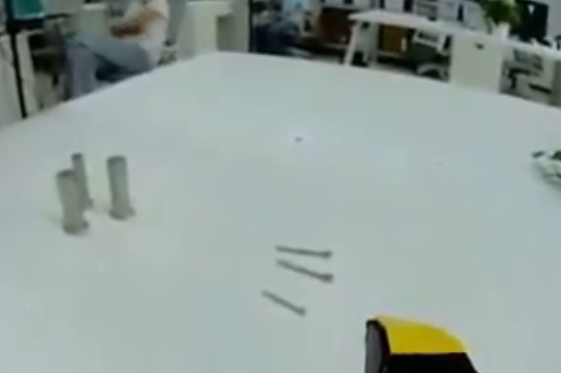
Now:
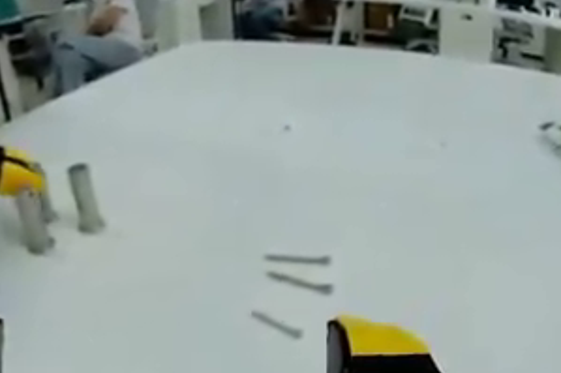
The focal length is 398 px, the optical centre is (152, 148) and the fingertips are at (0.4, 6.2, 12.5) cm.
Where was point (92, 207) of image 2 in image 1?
[125, 196]
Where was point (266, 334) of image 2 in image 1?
[276, 312]
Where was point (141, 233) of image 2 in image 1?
[166, 221]
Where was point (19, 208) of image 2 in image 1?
[59, 192]
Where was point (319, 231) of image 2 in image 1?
[324, 230]
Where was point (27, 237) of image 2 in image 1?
[64, 218]
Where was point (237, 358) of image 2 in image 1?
[250, 329]
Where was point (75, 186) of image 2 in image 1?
[112, 176]
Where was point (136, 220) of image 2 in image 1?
[161, 209]
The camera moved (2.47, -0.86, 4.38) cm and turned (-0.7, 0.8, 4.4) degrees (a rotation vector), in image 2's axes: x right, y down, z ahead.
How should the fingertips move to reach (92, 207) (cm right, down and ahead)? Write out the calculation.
Match in image 1: (125, 196)
Lens distortion: small
Without the rotation = (125, 196) rotated by (0.7, -0.8, -4.4) degrees = (123, 193)
Parallax in x = 123 − 92 = 31 px
Pixels from centre = 123 − 152 = -29 px
Depth = (focal length × move right − pixels from centre × move ahead) ÷ parallax = (398 × 2.47 − (-29) × 4.38) ÷ 31 = (983.06 − (-127.02)) ÷ 31 = 1110.08 ÷ 31 = 35.8 cm
Right of the camera = (x − centre x) × depth ÷ focal length = (92 − 152) × 35.8 ÷ 398 = -5.4 cm
Down from the camera = (y − centre y) × depth ÷ focal length = (207 − 148) × 35.8 ÷ 398 = 5.3 cm
Offset = (right, down, depth) − fingertips = (-5.4, 5.3, 35.8) − (0.4, 6.2, 12.5) = (-5.8, -0.9, 23.3) cm
Is that point where the fingertips would close? no
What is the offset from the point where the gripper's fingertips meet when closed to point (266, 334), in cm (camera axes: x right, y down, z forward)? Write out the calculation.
Match in image 1: (276, 312)
Lens distortion: too large to triangulate
Estimated depth ≈ 23.2 cm
Right of the camera ≈ 7.5 cm
Down from the camera ≈ 12.1 cm
Offset = (right, down, depth) − fingertips = (7.5, 12.1, 23.2) − (0.4, 6.2, 12.5) = (7.1, 5.9, 10.7) cm
Is that point where the fingertips would close? no
